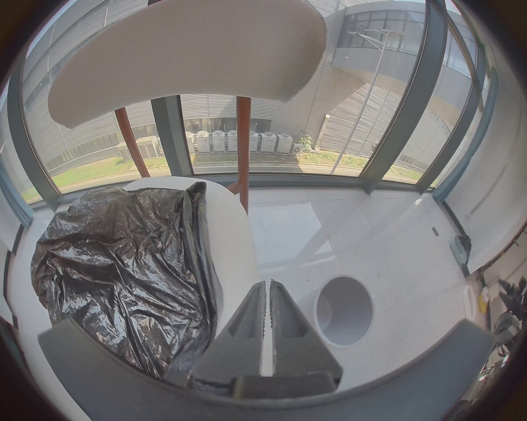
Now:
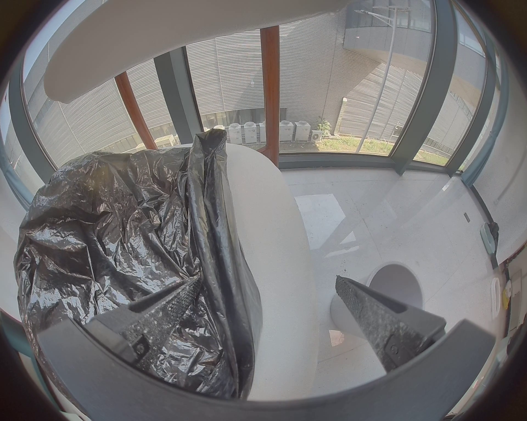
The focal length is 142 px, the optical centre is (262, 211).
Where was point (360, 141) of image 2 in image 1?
[338, 156]
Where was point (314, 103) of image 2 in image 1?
[296, 119]
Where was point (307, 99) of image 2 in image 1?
[290, 114]
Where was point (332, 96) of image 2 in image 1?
[314, 113]
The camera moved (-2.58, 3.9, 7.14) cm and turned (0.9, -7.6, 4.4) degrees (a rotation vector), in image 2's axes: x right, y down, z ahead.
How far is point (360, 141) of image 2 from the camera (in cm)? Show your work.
Same point in image 1: (338, 156)
Lens distortion: too large to triangulate
Depth ≈ 75.9 cm
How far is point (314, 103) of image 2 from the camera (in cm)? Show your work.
Same point in image 1: (296, 119)
Lens distortion: too large to triangulate
Depth ≈ 58.4 cm
